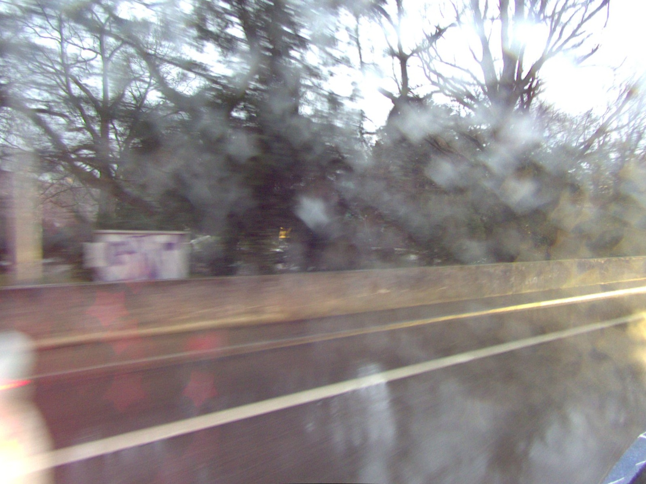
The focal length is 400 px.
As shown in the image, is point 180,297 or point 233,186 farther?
point 233,186

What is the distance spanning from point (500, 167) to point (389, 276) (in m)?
7.35

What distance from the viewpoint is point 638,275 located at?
14.4 meters

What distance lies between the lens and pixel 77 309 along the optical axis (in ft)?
17.6

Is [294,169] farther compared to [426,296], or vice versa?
[426,296]

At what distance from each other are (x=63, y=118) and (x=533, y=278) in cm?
1123

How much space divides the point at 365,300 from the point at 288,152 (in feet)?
10.3

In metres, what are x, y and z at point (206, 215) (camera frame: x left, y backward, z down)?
(2.29, -7.89, -0.49)

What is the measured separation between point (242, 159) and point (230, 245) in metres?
1.79

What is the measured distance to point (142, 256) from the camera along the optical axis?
22.1 feet

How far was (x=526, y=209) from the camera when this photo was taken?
1213 centimetres

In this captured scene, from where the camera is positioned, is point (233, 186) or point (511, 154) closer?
point (233, 186)

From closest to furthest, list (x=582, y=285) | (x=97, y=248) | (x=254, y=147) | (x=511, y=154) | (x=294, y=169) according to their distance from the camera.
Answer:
1. (x=97, y=248)
2. (x=254, y=147)
3. (x=294, y=169)
4. (x=582, y=285)
5. (x=511, y=154)

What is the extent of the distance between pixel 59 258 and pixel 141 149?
4.41 meters

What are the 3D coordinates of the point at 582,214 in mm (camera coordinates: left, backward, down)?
(-9732, -14788, -990)

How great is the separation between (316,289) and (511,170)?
8.92 metres

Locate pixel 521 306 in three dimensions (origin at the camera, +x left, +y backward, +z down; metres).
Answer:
(-4.49, -8.98, 1.41)

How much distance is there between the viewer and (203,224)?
309 inches

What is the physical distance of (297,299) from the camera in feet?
23.3

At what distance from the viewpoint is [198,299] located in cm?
619

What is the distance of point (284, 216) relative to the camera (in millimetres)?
8056

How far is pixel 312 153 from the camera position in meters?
7.84

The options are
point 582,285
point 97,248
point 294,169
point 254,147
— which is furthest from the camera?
point 582,285
